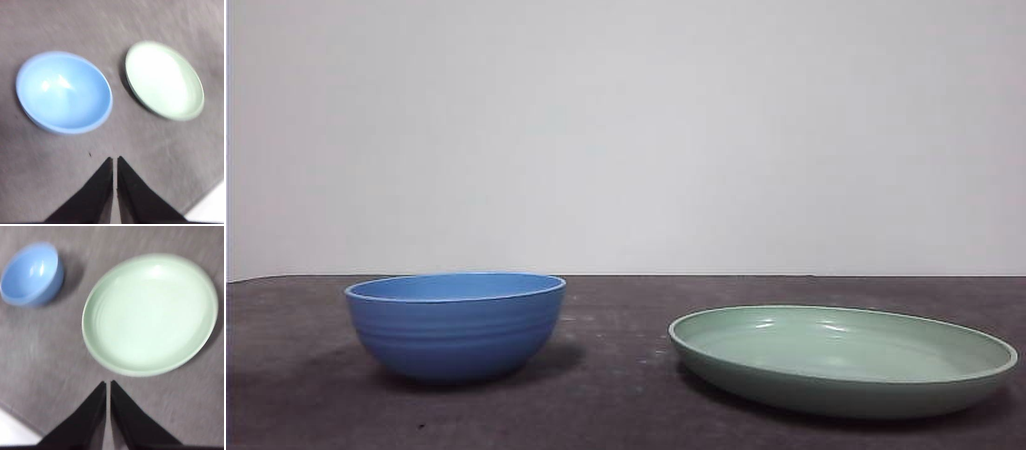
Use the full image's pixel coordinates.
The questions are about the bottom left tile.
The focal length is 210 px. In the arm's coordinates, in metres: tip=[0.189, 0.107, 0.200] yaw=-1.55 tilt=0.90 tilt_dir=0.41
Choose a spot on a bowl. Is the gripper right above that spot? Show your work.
Bowl: at (32, 274)
Where the gripper would land: (165, 415)
Error right in the image ≈ -0.253 m
Error up in the image ≈ 0.296 m
Image right, in the arm's axes = (cos(yaw), sin(yaw)) = (cos(-1.55), sin(-1.55)) = (0.021, -1.000)
Image up, in the arm's axes = (-sin(yaw), cos(yaw)) = (1.000, 0.021)
Move = error right × image right + error up × image up = -0.253 × (0.021, -1.000) + 0.296 × (1.000, 0.021) = (0.291, 0.259) m
Goal = tip + move = (0.189, 0.107) + (0.291, 0.259) = (0.480, 0.366) m
Length of the move = √(0.291² + 0.259²) = 0.390 m
Lined up (within 0.02 m)? 0.390 ≥ 0.02, so no
